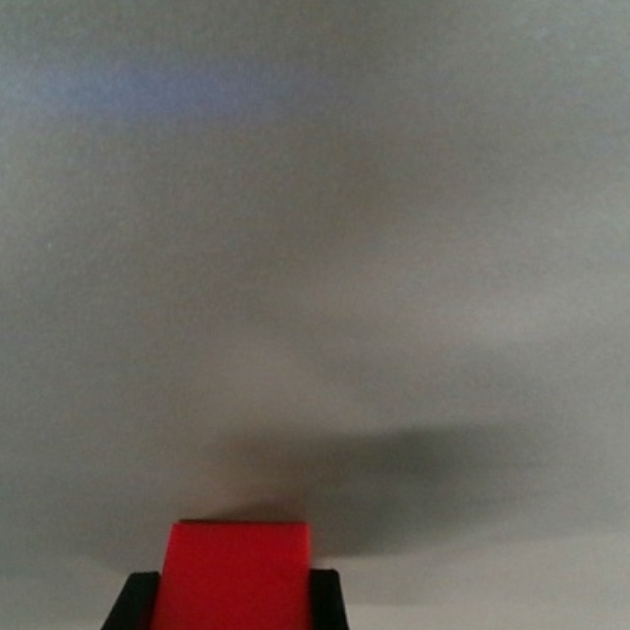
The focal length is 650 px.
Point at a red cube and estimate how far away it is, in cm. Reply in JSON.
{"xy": [232, 624], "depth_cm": 13.8}
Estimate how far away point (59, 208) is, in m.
0.119
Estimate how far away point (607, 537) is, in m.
0.161
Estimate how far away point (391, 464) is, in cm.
15.2
